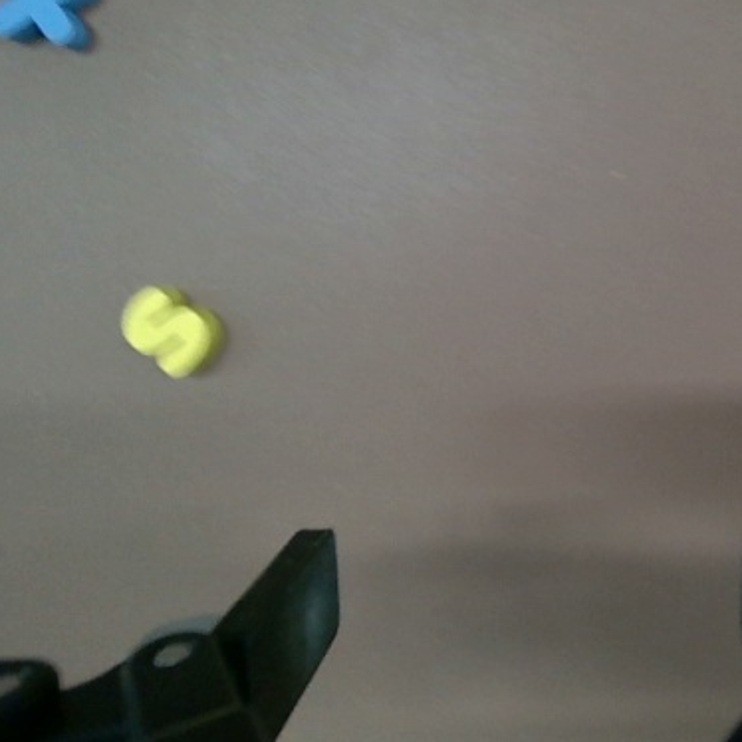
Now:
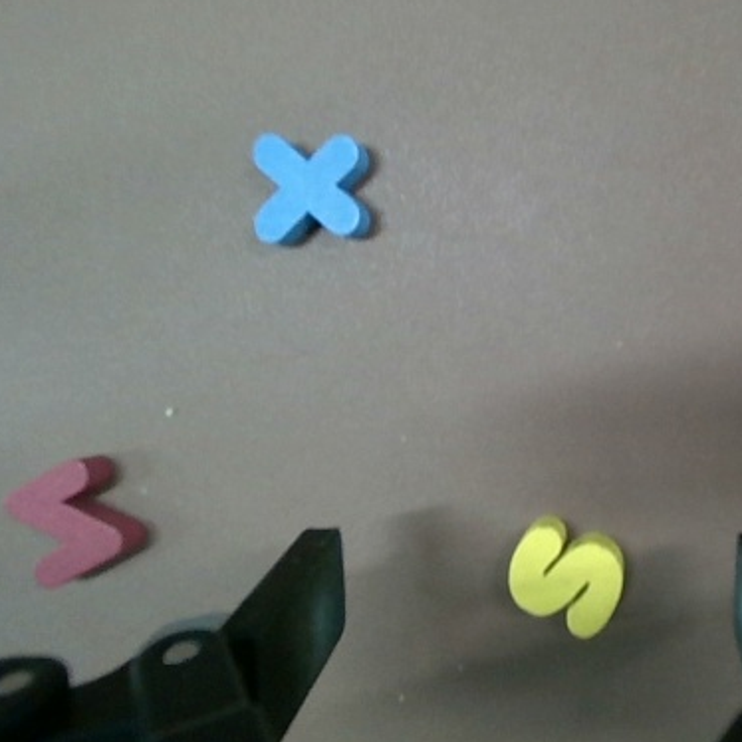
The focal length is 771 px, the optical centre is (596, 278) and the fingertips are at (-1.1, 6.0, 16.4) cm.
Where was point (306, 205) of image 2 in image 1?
[32, 14]
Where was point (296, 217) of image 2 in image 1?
[23, 21]
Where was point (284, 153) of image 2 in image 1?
out of view
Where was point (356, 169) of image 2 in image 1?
out of view
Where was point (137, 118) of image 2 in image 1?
out of view
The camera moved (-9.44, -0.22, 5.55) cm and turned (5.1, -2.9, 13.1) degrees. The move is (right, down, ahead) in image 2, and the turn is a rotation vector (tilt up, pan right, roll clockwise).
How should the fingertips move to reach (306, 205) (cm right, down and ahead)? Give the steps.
Same point in image 1: (32, 14)
Lens distortion: small
Without the rotation = (32, 14) rotated by (-5.1, 2.9, -13.1) degrees = (65, 218)
Parallax in x = 65 - 306 = -241 px
Pixels from centre = 65 - 596 = -531 px
Depth = (focal length · move right - pixels from centre · move ahead) / parallax = (771 · (-9.44) - (-531) · 5.55) / (-241) = (-7278.24 - (-2947.05)) / (-241) = -4331.19 / (-241) = 18.0 cm
Right of the camera = (x - centre x) · depth / focal length = (306 - 596) · 18.0 / 771 = -6.8 cm
Down from the camera = (y - centre y) · depth / focal length = (205 - 278) · 18.0 / 771 = -1.7 cm
Offset = (right, down, depth) - fingertips = (-6.8, -1.7, 18.0) - (-1.1, 6.0, 16.4) = (-5.7, -7.7, 1.6) cm
Between the fingers? no
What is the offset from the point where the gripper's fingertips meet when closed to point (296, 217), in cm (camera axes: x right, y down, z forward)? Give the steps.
Same point in image 1: (23, 21)
Lens distortion: small
Without the rotation = (23, 21) rotated by (-5.1, 2.9, -13.1) degrees = (58, 226)
Parallax in x = 58 - 296 = -238 px
Pixels from centre = 58 - 596 = -538 px
Depth = (focal length · move right - pixels from centre · move ahead) / parallax = (771 · (-9.44) - (-538) · 5.55) / (-238) = (-7278.24 - (-2985.9)) / (-238) = -4292.34 / (-238) = 18.0 cm
Right of the camera = (x - centre x) · depth / focal length = (296 - 596) · 18.0 / 771 = -7.0 cm
Down from the camera = (y - centre y) · depth / focal length = (217 - 278) · 18.0 / 771 = -1.4 cm
Offset = (right, down, depth) - fingertips = (-7.0, -1.4, 18.0) - (-1.1, 6.0, 16.4) = (-5.9, -7.4, 1.6) cm
Between the fingers? no
